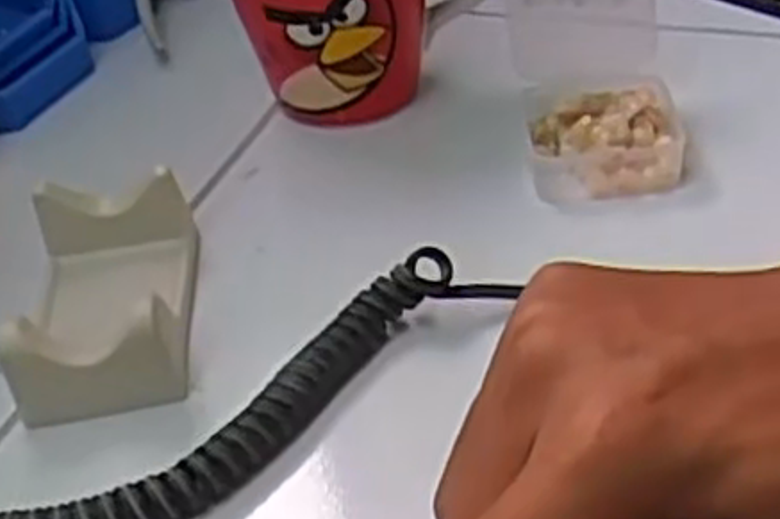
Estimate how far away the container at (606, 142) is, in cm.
45.2
